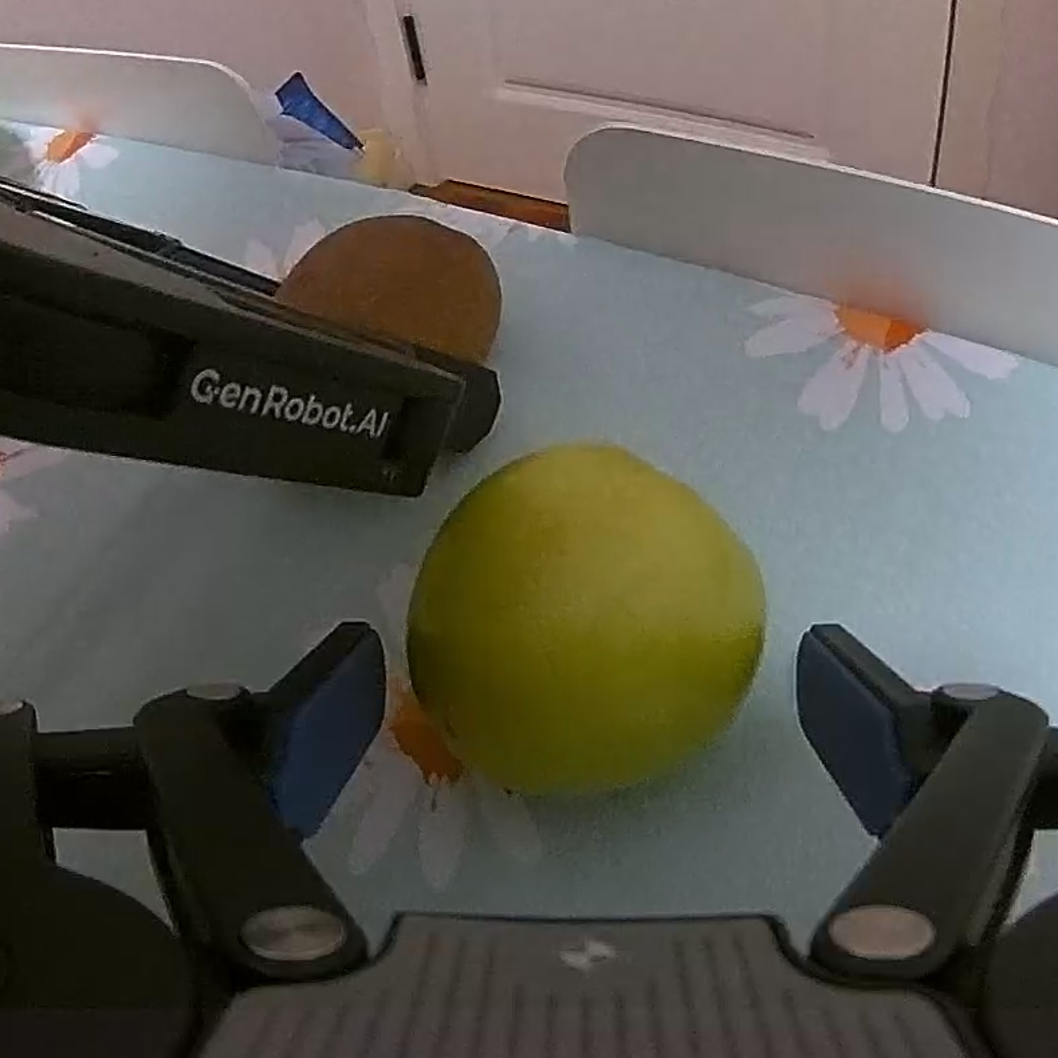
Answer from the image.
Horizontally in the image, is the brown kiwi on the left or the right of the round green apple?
left
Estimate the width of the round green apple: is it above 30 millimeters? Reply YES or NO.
YES
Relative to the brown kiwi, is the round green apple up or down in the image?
down
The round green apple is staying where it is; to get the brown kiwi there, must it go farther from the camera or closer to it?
closer
